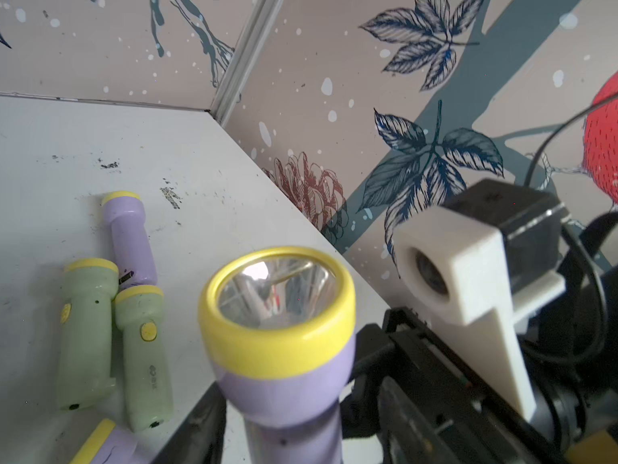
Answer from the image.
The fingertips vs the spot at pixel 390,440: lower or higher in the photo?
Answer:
Higher.
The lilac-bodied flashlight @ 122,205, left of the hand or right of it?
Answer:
Left.
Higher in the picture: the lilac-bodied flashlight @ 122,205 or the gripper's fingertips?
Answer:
The lilac-bodied flashlight @ 122,205.
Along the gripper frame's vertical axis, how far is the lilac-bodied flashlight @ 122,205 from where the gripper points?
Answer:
Down: 1.2 inches.
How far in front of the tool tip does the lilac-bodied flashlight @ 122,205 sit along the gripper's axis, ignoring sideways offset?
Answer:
9.8 inches.
